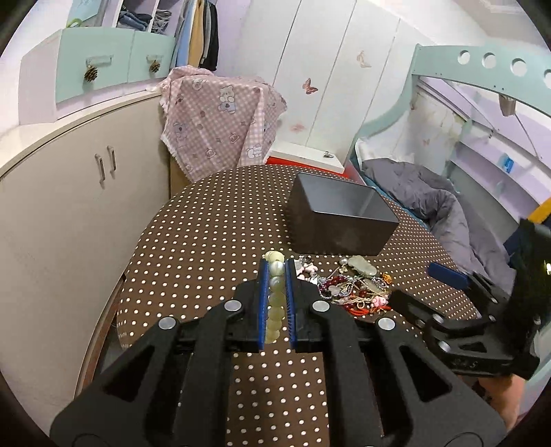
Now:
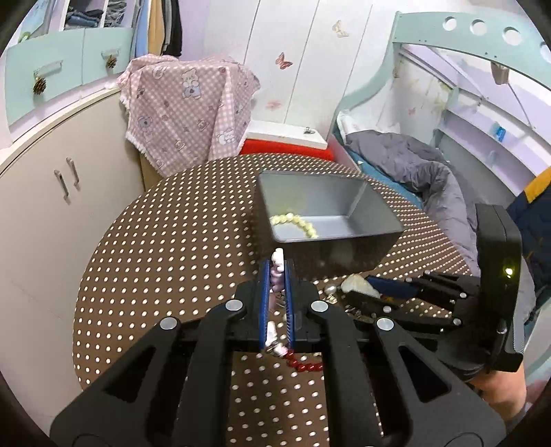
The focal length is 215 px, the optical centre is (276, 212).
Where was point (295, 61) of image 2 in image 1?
[321, 87]
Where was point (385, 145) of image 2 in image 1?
[398, 173]
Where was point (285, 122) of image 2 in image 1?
[306, 145]
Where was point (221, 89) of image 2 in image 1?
[254, 108]
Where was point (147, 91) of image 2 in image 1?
[185, 99]
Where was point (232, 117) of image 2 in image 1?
[261, 134]
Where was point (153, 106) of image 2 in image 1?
[190, 114]
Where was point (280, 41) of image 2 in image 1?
[308, 67]
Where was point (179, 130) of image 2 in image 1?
[212, 140]
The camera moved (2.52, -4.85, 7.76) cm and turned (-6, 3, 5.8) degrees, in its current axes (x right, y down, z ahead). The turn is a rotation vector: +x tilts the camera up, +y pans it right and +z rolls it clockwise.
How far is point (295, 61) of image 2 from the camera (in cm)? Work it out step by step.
Match in image 1: (321, 87)
Lens distortion: too large to triangulate
Depth ≈ 123.0 cm
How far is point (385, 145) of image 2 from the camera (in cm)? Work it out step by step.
Match in image 1: (398, 173)
Lens distortion: too large to triangulate
Depth ≈ 126.2 cm
